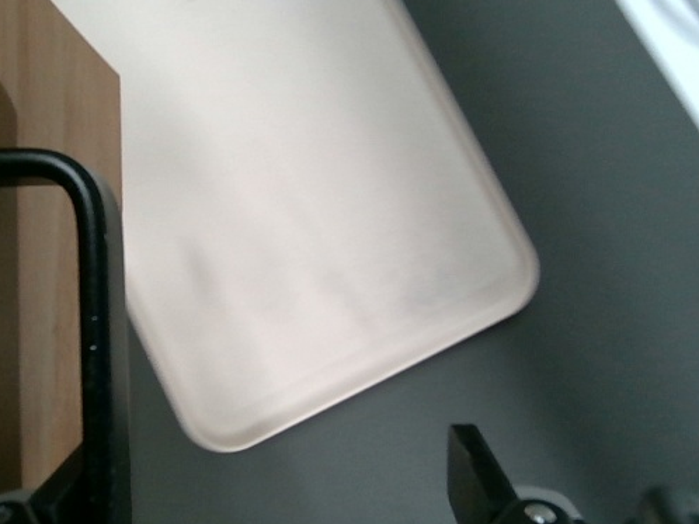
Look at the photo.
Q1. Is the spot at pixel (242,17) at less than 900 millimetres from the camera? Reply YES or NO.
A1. YES

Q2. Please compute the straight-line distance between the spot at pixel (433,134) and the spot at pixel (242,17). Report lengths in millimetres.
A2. 168

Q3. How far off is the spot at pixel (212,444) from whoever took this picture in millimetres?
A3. 382

